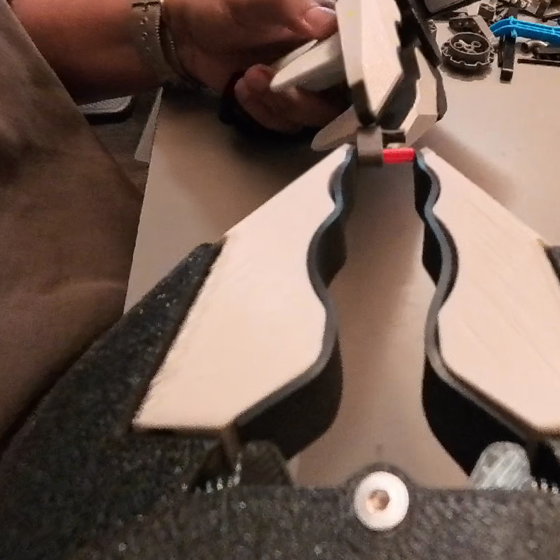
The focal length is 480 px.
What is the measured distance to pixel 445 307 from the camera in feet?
0.258

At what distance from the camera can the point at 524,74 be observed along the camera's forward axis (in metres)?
0.300

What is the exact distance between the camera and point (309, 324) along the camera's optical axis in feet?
0.266

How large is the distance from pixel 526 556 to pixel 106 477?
49 mm

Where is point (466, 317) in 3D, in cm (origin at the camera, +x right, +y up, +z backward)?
(3.1, -0.6, -7.6)

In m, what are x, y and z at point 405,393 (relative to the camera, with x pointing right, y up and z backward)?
(0.054, -0.045, -0.199)

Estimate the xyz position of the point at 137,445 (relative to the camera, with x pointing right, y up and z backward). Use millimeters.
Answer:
(-16, -20, -72)

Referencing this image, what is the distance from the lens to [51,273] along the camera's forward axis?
24.9cm

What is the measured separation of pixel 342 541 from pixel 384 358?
159 millimetres

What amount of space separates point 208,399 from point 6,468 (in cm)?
2.4

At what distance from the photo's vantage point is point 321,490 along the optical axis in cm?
5.9

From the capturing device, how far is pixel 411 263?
0.755ft

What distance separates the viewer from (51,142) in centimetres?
29.2

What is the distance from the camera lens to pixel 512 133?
0.269 metres

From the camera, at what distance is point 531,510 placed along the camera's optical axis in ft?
0.168
